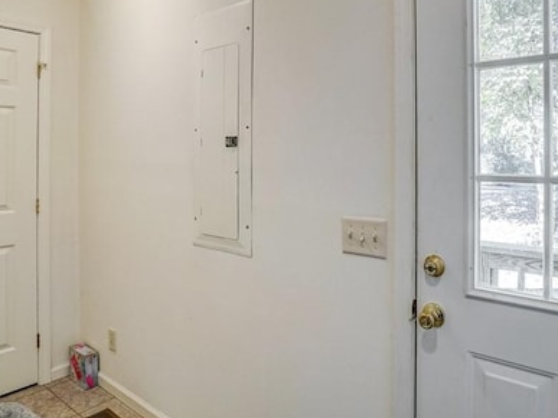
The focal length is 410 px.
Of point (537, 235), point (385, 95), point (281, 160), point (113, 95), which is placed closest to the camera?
point (537, 235)

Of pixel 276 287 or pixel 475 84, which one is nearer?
pixel 475 84

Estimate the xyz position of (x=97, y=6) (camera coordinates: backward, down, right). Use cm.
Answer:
(-259, -123, -107)

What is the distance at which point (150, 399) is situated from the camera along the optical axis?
7.78 ft

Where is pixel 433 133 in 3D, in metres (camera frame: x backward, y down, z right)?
(-1.12, -0.22, 0.45)

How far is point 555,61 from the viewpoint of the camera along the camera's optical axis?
2.97 ft

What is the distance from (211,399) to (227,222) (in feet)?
2.66

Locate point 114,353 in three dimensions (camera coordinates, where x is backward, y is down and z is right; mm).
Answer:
(-2629, 819, -914)

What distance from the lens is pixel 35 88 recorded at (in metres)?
2.66

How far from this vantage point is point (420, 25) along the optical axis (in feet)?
3.66

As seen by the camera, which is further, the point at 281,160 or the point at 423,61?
the point at 281,160

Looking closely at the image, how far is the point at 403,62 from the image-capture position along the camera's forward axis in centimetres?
116

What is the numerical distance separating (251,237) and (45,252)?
1.67 metres

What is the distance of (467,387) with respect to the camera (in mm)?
1127

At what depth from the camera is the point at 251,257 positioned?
68.4 inches

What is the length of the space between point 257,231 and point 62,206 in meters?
1.70

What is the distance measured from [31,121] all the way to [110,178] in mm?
597

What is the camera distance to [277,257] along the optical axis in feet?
5.34

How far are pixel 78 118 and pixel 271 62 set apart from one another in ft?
5.77

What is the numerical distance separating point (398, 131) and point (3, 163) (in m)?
2.37

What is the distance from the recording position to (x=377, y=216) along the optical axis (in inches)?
50.7

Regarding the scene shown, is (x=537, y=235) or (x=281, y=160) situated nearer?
(x=537, y=235)

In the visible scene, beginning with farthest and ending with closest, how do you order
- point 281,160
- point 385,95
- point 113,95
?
1. point 113,95
2. point 281,160
3. point 385,95
